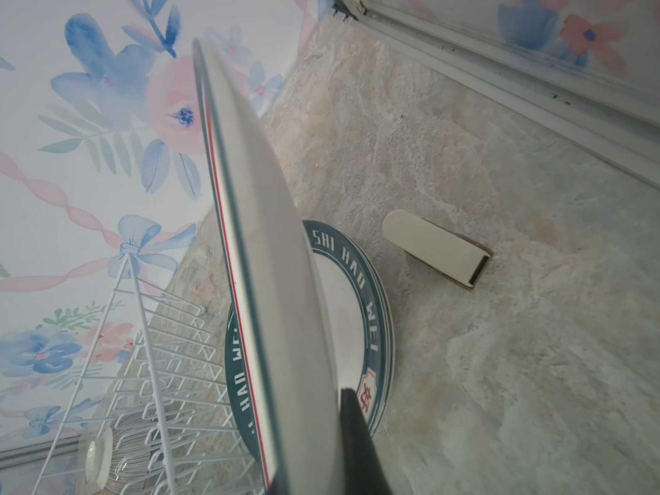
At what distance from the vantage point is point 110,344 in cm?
61.5

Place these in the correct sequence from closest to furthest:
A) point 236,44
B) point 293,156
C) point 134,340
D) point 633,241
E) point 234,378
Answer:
point 633,241 < point 234,378 < point 293,156 < point 236,44 < point 134,340

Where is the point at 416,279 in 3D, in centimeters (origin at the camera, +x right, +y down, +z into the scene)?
(6.5, 2.3, 21.2)

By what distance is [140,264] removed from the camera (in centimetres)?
52.3

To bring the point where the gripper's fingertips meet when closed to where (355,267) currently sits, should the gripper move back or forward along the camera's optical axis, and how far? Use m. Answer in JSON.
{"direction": "forward", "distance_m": 0.119}

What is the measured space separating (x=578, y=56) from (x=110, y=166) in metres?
0.535

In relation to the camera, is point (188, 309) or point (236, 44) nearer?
point (236, 44)

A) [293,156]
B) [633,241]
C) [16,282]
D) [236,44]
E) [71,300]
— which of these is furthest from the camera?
[71,300]

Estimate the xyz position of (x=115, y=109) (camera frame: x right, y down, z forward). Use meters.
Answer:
(-0.282, -0.170, 0.361)

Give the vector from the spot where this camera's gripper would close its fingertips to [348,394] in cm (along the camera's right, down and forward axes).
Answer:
(0.8, -0.6, -0.5)

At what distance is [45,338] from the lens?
1.749ft

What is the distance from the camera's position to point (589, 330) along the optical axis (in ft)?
0.481

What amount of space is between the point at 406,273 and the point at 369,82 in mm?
191

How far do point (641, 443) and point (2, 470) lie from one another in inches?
46.60

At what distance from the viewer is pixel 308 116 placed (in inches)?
13.51

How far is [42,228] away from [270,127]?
1.219 ft

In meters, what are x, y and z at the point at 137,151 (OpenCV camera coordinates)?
(-0.283, -0.132, 0.404)

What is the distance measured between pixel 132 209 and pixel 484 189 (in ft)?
1.652

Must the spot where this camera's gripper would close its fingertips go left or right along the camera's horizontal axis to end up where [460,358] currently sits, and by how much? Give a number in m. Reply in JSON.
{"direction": "right", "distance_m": 0.088}

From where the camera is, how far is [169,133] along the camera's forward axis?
0.407 metres

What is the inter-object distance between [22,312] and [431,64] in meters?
0.722

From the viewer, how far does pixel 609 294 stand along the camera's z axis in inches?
5.68

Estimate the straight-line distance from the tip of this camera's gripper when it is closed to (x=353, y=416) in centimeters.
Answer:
1.9

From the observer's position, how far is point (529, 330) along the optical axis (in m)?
0.162

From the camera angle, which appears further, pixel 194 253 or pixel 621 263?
pixel 194 253

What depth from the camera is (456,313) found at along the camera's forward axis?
0.621 feet

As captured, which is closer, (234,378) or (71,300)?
(234,378)
